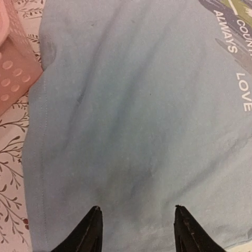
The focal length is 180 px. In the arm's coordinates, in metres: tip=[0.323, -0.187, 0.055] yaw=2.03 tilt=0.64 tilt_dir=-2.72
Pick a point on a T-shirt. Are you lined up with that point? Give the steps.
T-shirt: at (139, 105)
Going straight down, the gripper lands at: (137, 196)
Offset right in the image ≈ 0.003 m
Offset up in the image ≈ 0.080 m
Image right, in the arm's axes = (cos(yaw), sin(yaw)) = (cos(2.03), sin(2.03)) = (-0.443, 0.896)
Image up, in the arm's axes = (-sin(yaw), cos(yaw)) = (-0.896, -0.443)
Move = offset right * image right + offset up * image up = 0.003 * (-0.443, 0.896) + 0.080 * (-0.896, -0.443) = (-0.073, -0.033) m
Goal = tip + move = (0.323, -0.187) + (-0.073, -0.033) = (0.250, -0.220) m
Length of the move = sqrt((-0.073)^2 + (-0.033)^2) = 0.080 m
Lined up (within 0.02 m)? 0.080 >= 0.02, so no
